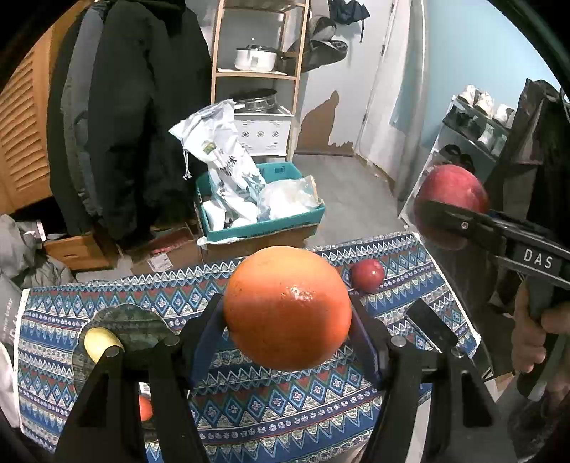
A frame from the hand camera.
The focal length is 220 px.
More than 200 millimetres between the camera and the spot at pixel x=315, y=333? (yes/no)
No.
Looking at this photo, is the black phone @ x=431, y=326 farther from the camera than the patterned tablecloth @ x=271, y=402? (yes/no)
Yes.
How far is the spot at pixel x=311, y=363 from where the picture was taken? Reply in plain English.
Roughly 88 millimetres from the viewpoint.
